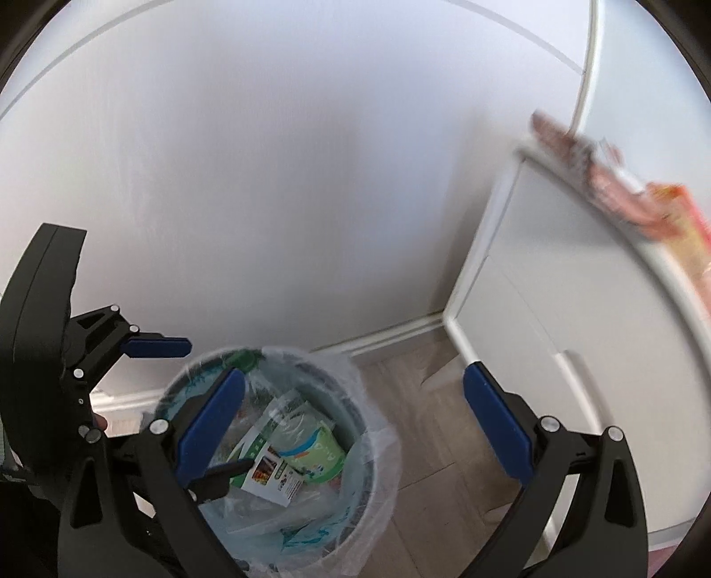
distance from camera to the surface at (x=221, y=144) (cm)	21
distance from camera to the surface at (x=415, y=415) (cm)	50
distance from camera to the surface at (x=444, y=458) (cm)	43
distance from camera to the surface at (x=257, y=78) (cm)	18
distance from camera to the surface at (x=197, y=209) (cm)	25
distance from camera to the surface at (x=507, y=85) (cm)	24
